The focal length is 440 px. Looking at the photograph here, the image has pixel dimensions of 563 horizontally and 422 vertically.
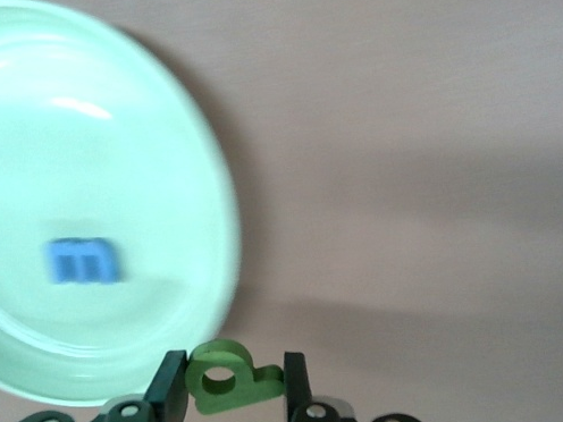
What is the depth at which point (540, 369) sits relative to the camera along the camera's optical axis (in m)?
0.22

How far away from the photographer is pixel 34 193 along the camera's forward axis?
8.79 inches

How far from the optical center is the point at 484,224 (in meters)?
0.20

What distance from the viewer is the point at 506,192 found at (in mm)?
199

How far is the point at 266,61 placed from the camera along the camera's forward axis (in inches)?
7.81

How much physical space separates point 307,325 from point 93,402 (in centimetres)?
11.9

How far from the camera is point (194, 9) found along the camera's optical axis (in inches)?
7.75

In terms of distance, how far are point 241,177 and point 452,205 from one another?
9.8cm

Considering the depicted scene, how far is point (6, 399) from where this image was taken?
0.27 meters

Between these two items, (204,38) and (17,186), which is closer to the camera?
(204,38)

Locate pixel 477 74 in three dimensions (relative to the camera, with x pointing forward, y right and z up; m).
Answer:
(0.189, 0.082, 0.057)

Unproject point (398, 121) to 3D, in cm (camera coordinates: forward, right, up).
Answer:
(19.7, 5.1, 3.9)

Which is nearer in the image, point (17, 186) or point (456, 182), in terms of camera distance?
point (456, 182)

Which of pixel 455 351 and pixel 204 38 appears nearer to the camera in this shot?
pixel 204 38

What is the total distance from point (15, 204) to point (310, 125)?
0.526 ft

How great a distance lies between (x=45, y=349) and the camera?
9.48 inches

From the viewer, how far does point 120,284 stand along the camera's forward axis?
0.747 feet

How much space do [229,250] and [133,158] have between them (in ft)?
0.23

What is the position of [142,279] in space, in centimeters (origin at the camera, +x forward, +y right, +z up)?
(22.5, -7.3, -3.6)

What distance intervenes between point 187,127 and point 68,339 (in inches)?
5.67

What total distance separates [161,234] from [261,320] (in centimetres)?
6.8
